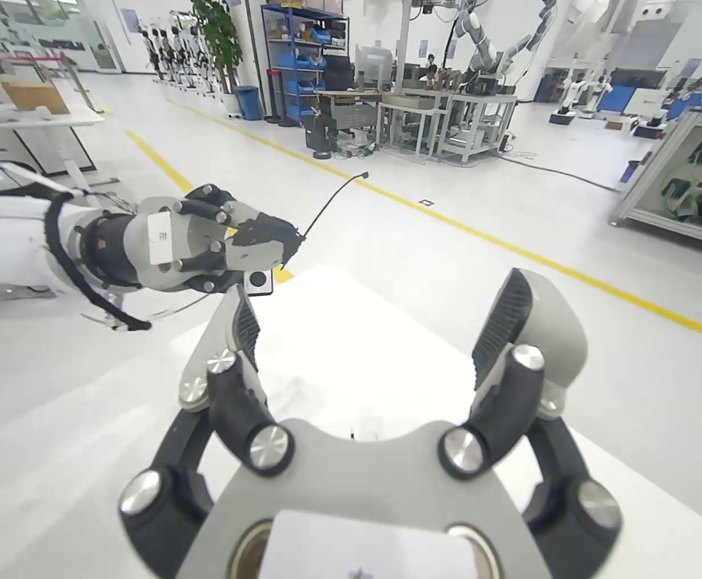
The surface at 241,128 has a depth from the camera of 4.24 meters.
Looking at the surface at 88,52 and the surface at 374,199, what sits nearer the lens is the surface at 374,199.
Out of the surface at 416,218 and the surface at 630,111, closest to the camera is the surface at 416,218.
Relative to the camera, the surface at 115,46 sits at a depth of 4.79 meters.
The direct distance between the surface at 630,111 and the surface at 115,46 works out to 10.07 meters.
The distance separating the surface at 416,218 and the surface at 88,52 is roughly 7.05 meters.
